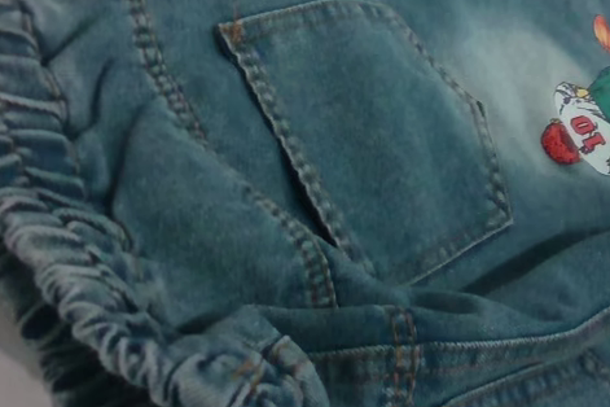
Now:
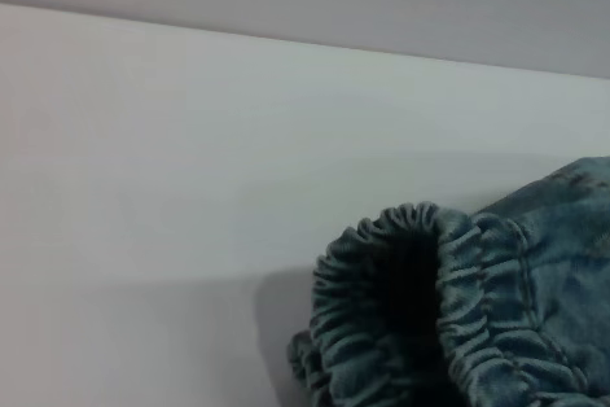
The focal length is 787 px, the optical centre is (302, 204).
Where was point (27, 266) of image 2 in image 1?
out of view
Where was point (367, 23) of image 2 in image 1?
out of view
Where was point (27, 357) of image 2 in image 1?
out of view
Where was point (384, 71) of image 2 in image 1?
out of view
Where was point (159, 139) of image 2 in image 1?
out of view
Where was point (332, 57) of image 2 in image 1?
out of view
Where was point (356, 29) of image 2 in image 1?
out of view
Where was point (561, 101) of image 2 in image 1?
out of view
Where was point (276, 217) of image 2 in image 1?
out of view
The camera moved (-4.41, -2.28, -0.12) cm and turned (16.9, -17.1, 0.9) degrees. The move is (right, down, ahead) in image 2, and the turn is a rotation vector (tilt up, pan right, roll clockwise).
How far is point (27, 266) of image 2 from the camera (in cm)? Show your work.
In image 1: out of view, so can't triangulate
Depth by eye ≈ 24.8 cm
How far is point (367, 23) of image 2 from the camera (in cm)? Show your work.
In image 1: out of view, so can't triangulate
Depth by eye ≈ 38.0 cm
